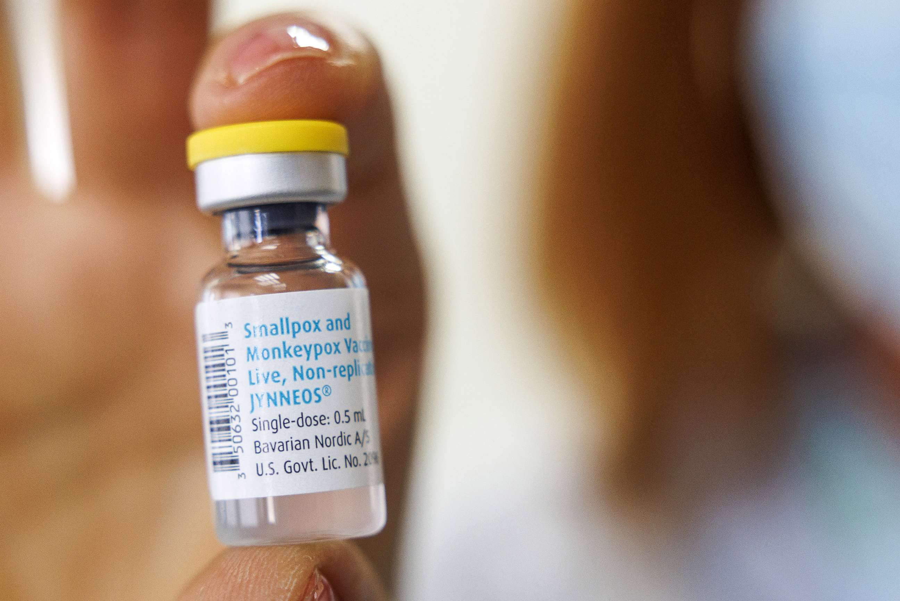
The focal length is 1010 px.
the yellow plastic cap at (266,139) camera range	87 mm.
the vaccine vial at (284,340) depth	85 mm.
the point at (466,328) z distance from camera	111 mm.
